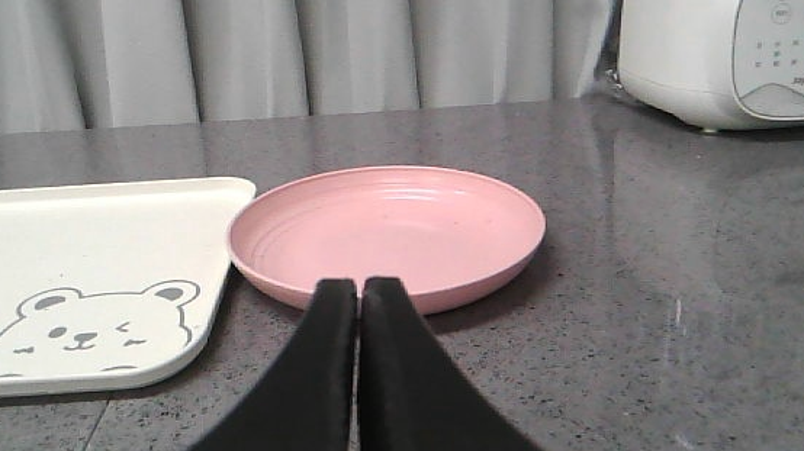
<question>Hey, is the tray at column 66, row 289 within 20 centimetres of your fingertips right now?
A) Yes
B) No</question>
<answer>B</answer>
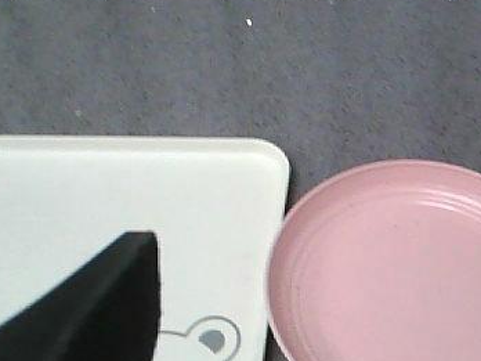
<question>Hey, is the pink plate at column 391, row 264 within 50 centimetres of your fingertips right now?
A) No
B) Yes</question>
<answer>B</answer>
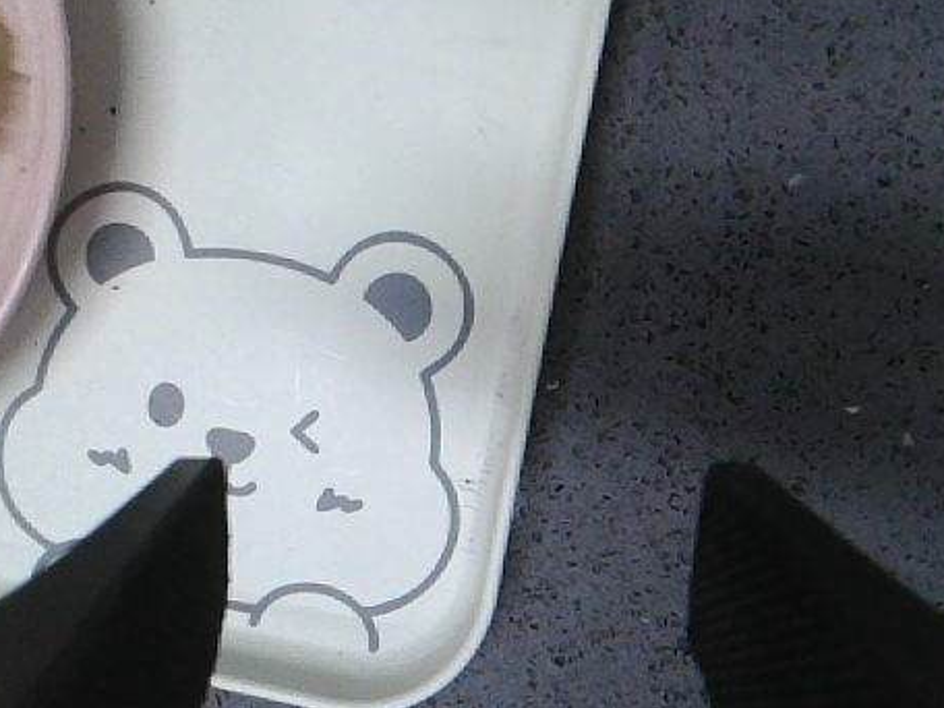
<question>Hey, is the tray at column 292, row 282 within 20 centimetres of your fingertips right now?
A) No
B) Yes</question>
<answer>B</answer>
